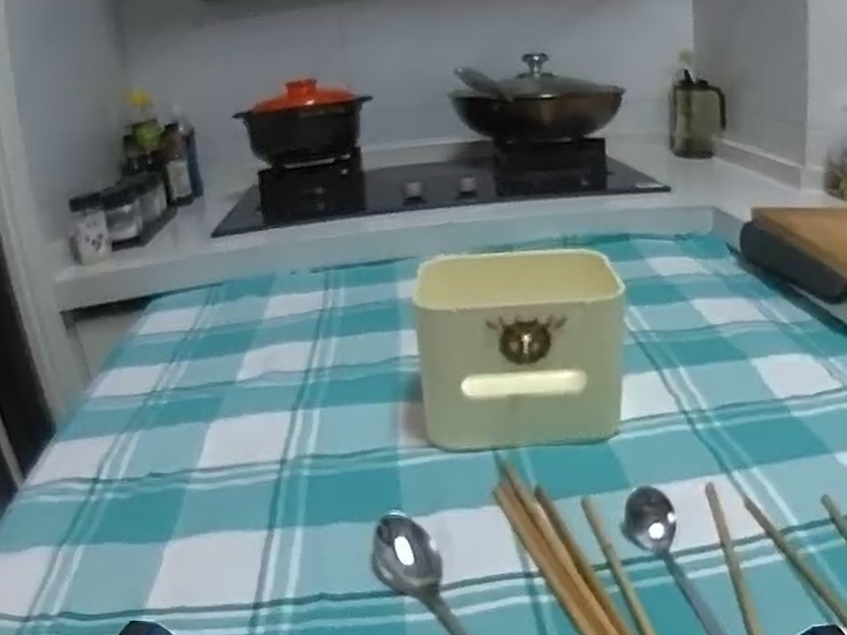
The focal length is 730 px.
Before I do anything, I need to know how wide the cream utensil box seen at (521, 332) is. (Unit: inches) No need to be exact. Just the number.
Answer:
6
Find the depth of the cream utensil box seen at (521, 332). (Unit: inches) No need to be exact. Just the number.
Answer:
21
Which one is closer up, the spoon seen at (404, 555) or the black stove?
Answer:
spoon
